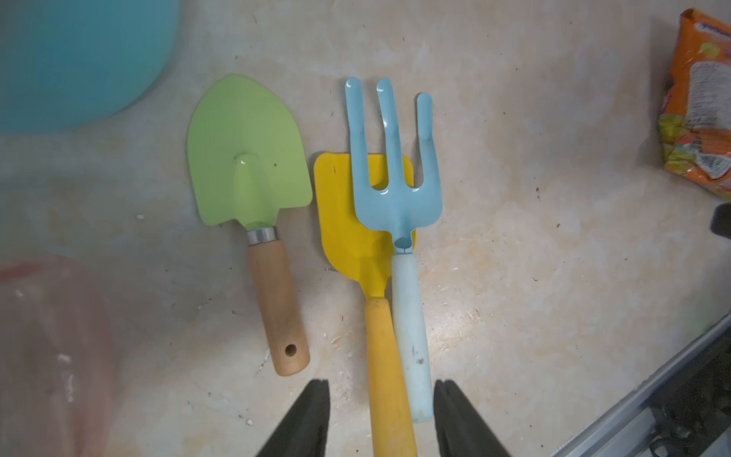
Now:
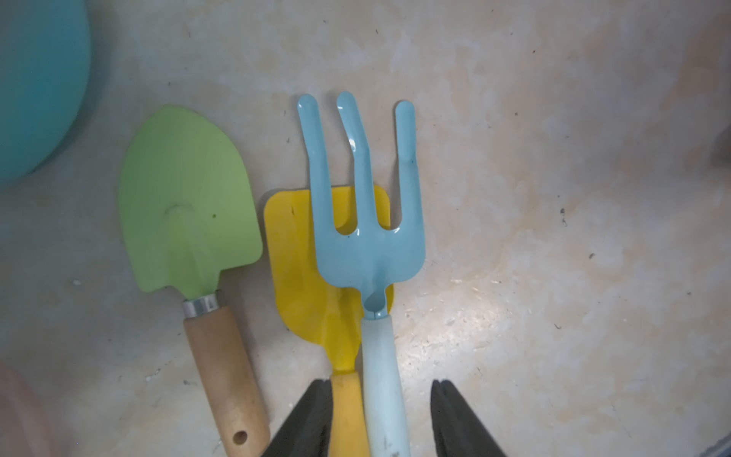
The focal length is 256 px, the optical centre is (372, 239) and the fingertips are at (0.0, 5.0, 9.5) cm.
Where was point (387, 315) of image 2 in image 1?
[412, 252]
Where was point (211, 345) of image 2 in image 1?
[270, 268]
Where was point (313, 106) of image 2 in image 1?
[357, 87]
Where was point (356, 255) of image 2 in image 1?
[387, 206]
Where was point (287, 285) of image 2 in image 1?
[329, 227]
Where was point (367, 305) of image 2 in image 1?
[397, 244]
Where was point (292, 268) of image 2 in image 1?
[333, 215]
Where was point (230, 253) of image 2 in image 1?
[287, 196]
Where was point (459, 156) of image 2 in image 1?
[463, 140]
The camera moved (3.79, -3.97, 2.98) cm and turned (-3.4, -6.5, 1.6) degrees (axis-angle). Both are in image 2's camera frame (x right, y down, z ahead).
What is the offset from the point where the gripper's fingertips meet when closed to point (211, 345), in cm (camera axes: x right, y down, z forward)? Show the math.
Same point in image 1: (270, 268)
Lens distortion: small
With the camera's turn undone = (270, 268) rotated by (3.4, 6.5, -1.6) degrees = (303, 254)
Shift in x = 303 - 211 = 92 px
Pixels from centre = 303 - 372 = -69 px
Depth = (focal length * move right - pixels from centre * move ahead) / shift = (256 * 3.79 - (-69) * 2.98) / 92 = (970.24 - (-205.62)) / 92 = 1175.86 / 92 = 12.8 cm
Right of the camera: about -8.1 cm
Down from the camera: about 5.0 cm
Offset = (right, down, depth) - fingertips = (-8.1, 5.0, 12.8) - (0.0, 5.0, 9.5) = (-8.1, 0.0, 3.3) cm
Between the fingers? no
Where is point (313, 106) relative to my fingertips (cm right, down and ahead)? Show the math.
Same point in image 1: (357, 87)
Lens distortion: small
With the camera's turn undone = (357, 87) rotated by (3.4, 6.5, -1.6) degrees = (381, 66)
Shift in x = 381 - 313 = 68 px
Pixels from centre = 381 - 372 = 9 px
Depth = (focal length * move right - pixels from centre * move ahead) / shift = (256 * 3.79 - 9 * 2.98) / 68 = (970.24 - 26.82) / 68 = 943.42 / 68 = 13.9 cm
Right of the camera: about -3.3 cm
Down from the camera: about -6.8 cm
Offset = (right, down, depth) - fingertips = (-3.3, -6.8, 13.9) - (0.0, 5.0, 9.5) = (-3.3, -11.8, 4.4) cm
Between the fingers? no
